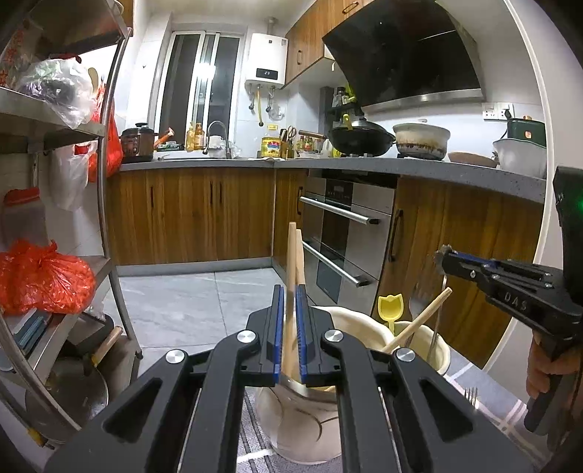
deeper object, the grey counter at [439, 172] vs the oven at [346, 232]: the oven
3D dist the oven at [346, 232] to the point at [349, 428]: 81.3 cm
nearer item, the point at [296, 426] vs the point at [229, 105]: the point at [296, 426]
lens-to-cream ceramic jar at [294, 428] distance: 9.5 cm
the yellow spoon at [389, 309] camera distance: 19.5 cm
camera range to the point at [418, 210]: 52.0 cm
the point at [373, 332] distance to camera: 14.0 cm
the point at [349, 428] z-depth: 4.3 cm
